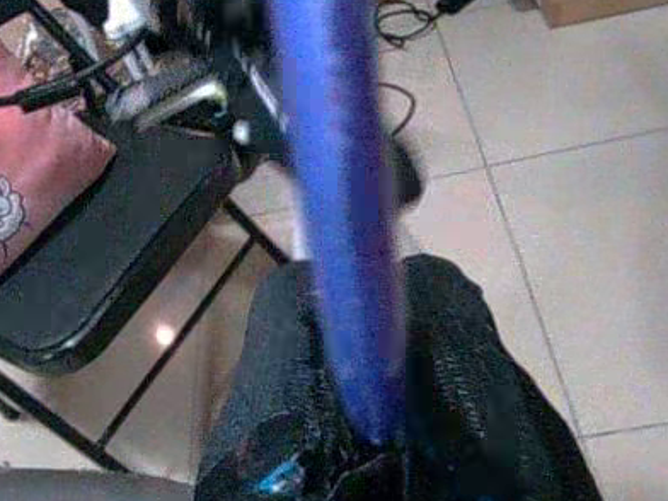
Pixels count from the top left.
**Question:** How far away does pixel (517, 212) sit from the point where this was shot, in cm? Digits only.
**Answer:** 117.1

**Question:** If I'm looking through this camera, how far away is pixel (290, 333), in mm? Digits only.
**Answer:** 70

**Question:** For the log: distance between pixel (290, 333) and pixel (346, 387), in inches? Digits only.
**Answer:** 0.3

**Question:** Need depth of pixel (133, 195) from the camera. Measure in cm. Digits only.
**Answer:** 87.6

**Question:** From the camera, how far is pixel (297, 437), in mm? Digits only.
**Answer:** 60

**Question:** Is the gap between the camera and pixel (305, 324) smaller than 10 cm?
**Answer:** yes

